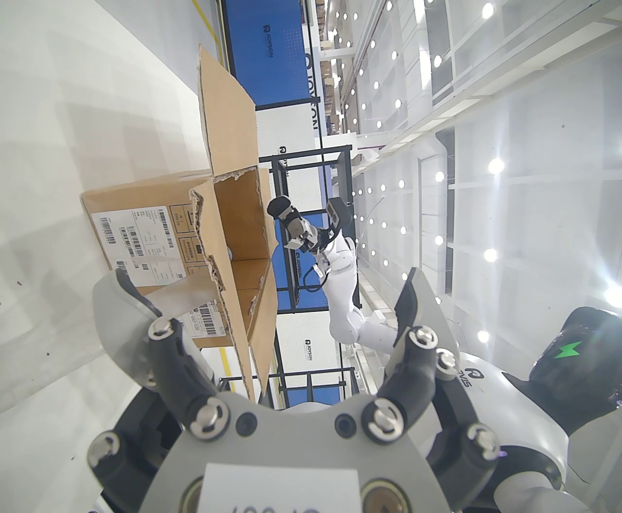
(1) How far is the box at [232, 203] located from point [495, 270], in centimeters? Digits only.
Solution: 509.8
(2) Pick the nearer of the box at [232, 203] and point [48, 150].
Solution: point [48, 150]
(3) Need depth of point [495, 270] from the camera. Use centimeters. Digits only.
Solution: 402.3
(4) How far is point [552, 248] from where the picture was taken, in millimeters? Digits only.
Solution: 3204
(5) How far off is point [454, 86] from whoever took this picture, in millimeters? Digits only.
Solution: 3961
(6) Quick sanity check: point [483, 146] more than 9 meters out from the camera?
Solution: no
